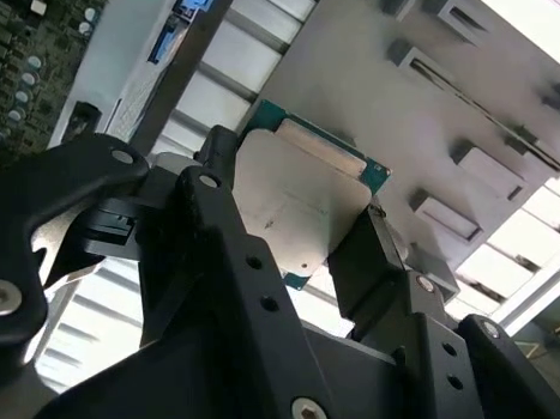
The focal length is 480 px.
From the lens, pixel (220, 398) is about 0.068 metres away.
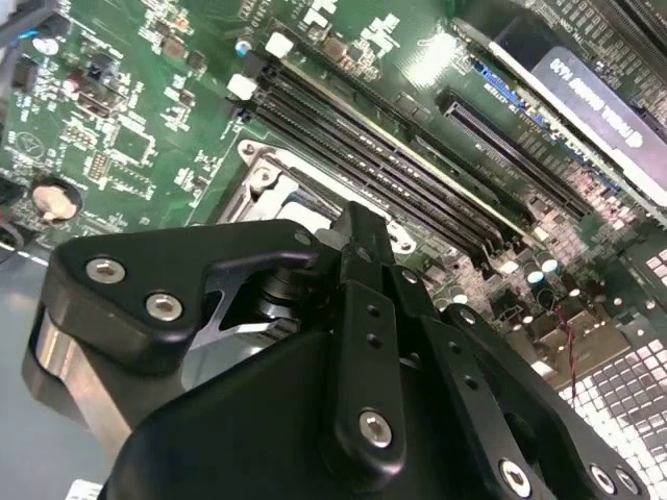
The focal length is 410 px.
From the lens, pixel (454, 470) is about 0.069 metres away.
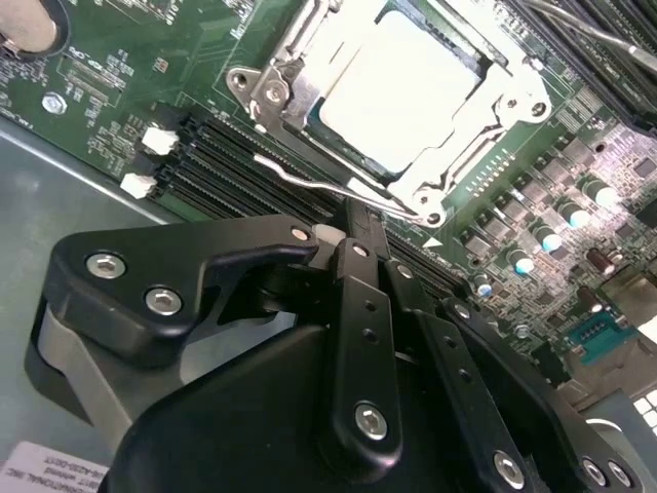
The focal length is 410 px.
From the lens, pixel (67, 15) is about 0.136 metres away.
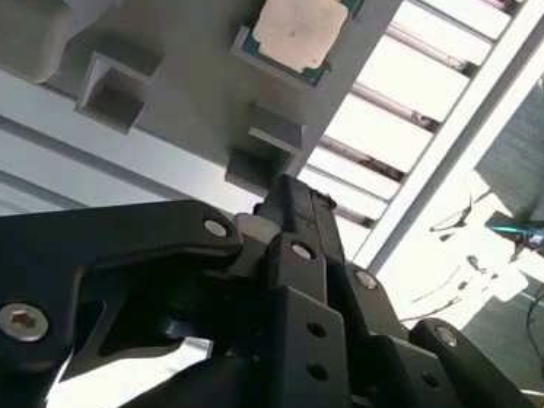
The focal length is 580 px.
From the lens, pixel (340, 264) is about 0.128 metres away.
